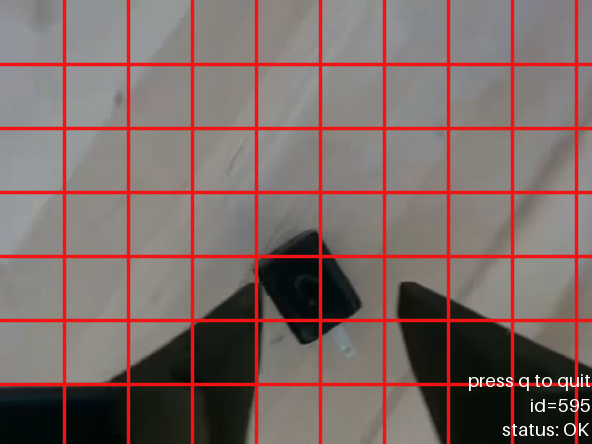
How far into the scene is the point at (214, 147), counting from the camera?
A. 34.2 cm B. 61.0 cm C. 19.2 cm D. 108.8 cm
C.
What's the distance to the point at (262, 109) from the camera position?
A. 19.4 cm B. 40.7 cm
A.
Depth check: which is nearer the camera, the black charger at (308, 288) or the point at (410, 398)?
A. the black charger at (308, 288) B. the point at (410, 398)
A.
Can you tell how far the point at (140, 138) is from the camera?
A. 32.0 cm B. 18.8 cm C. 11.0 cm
B.
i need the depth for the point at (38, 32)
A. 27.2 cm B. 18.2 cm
B.
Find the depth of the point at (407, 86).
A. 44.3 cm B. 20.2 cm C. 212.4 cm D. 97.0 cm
B.
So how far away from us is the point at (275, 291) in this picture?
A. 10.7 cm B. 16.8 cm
B.
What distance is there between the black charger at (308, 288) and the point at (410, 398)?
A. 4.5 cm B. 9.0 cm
B.
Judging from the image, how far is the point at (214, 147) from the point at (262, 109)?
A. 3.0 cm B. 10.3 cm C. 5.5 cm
A.
